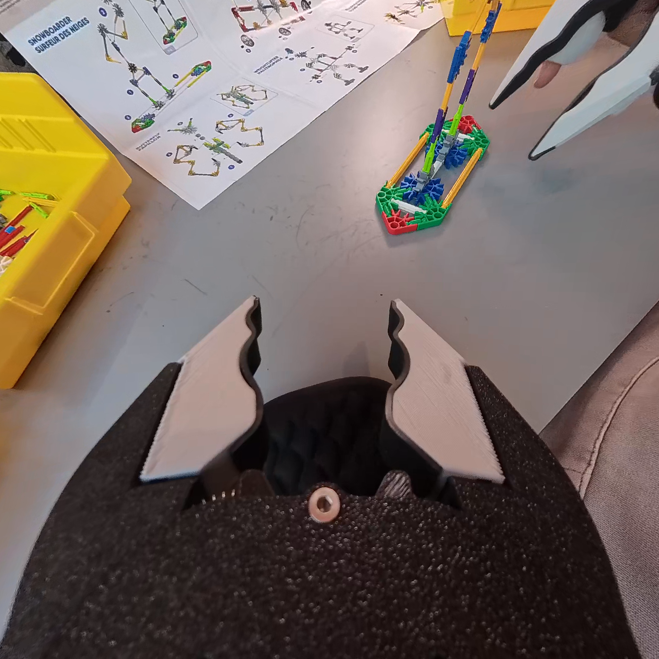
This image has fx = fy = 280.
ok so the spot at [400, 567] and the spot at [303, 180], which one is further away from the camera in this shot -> I think the spot at [303, 180].
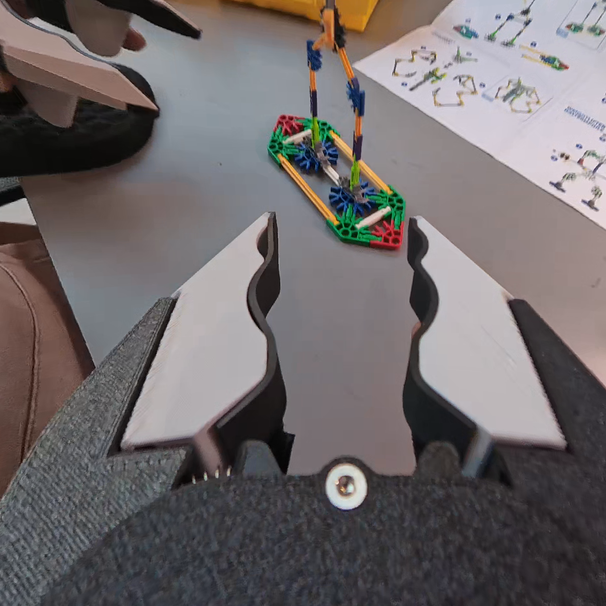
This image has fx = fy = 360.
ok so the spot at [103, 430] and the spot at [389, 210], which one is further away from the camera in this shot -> I think the spot at [389, 210].
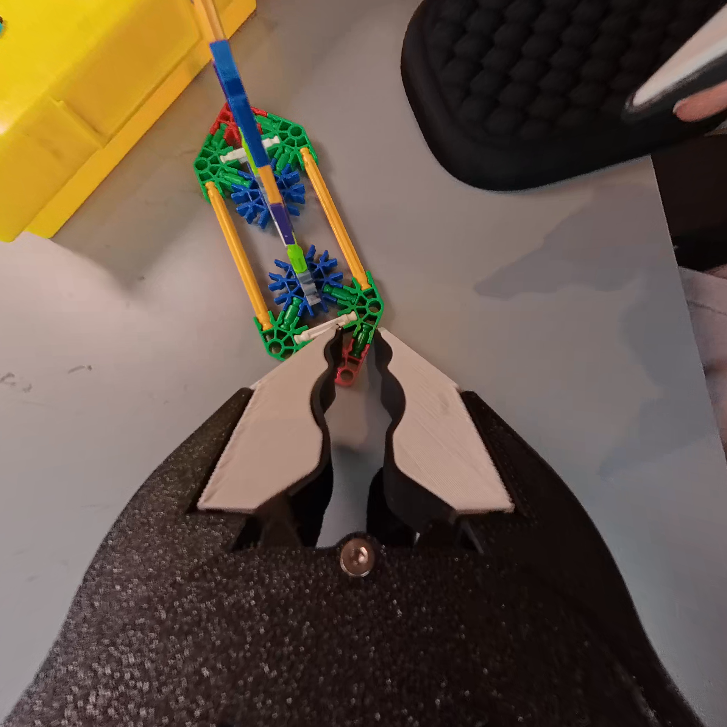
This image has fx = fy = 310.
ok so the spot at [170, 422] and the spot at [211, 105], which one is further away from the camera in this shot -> I think the spot at [211, 105].
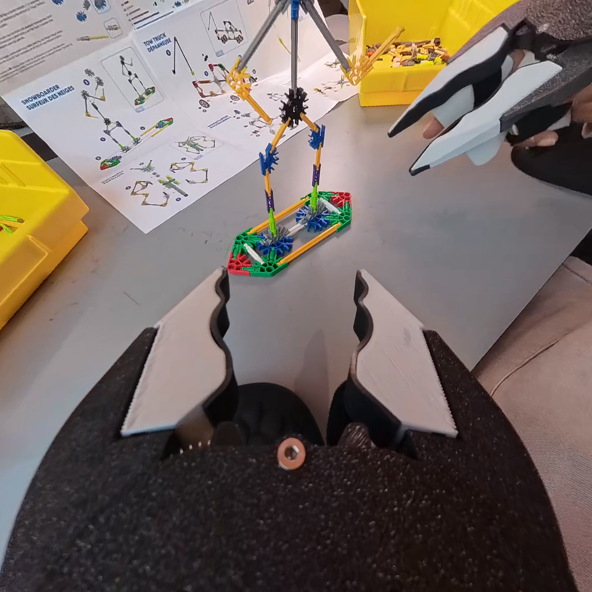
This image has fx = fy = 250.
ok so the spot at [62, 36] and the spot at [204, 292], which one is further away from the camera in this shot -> I think the spot at [62, 36].
